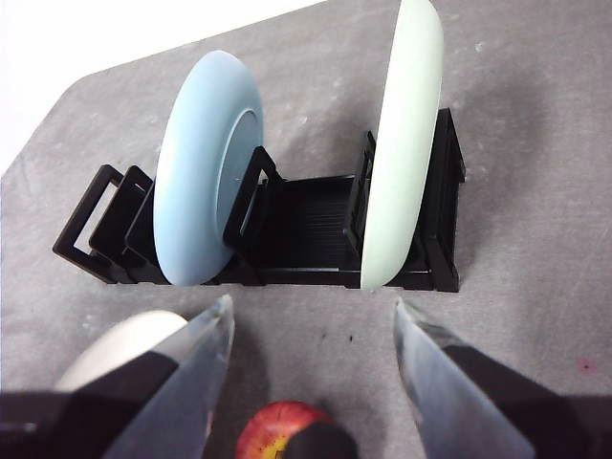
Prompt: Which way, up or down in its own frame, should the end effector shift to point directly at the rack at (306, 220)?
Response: down

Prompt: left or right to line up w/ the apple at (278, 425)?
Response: left

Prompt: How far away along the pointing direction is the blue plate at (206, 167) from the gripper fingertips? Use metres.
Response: about 0.172 m

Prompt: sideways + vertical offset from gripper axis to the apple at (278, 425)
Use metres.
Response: left 0.021 m; down 0.135 m

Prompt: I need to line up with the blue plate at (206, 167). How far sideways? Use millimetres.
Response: left 72 mm

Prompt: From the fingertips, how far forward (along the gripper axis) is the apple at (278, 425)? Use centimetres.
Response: about 8.8 cm

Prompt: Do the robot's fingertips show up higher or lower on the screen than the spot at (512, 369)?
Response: higher

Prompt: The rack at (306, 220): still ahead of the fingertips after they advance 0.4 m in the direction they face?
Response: no

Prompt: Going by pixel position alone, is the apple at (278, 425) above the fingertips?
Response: no

